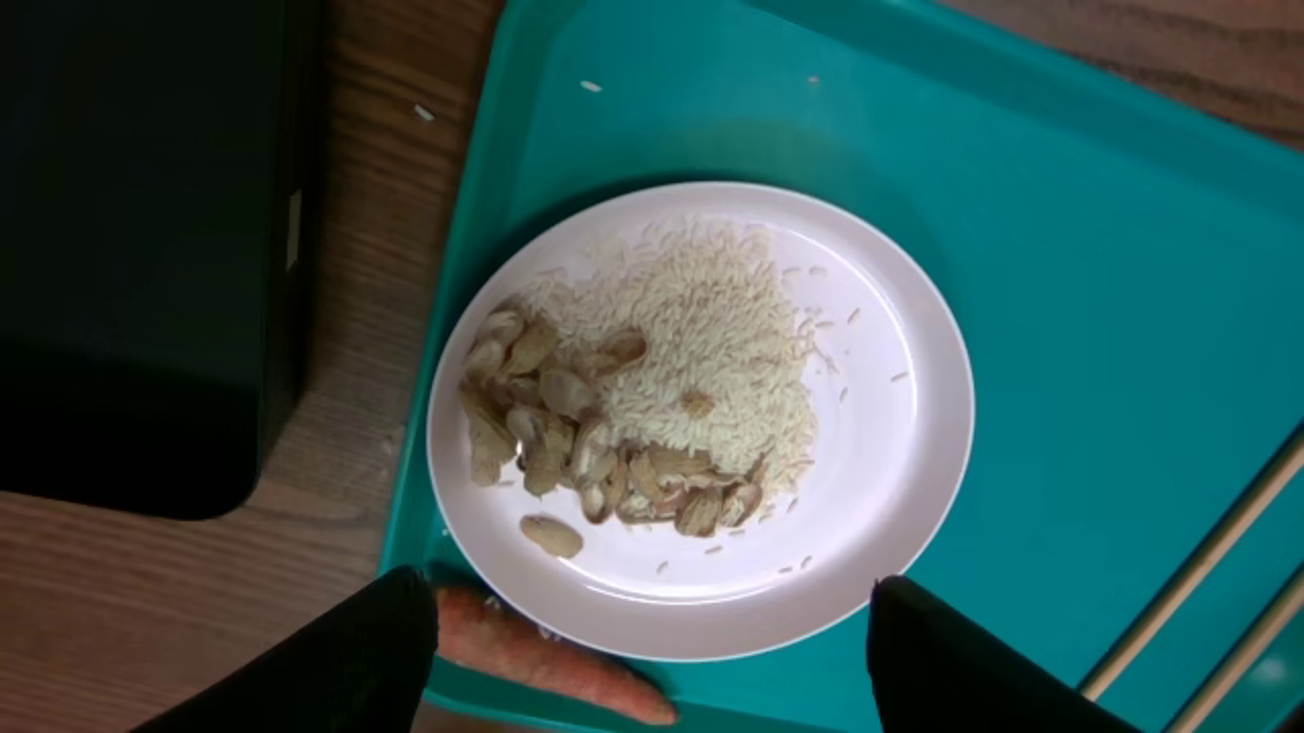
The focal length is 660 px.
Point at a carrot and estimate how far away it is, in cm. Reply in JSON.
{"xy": [496, 644], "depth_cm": 25.8}
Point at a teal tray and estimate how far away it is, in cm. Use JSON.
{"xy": [1093, 214], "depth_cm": 22.2}
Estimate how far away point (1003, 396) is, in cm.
24.8
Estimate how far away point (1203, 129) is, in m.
0.202
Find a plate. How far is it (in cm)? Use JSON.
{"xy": [736, 601], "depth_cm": 27.2}
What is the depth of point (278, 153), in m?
0.167
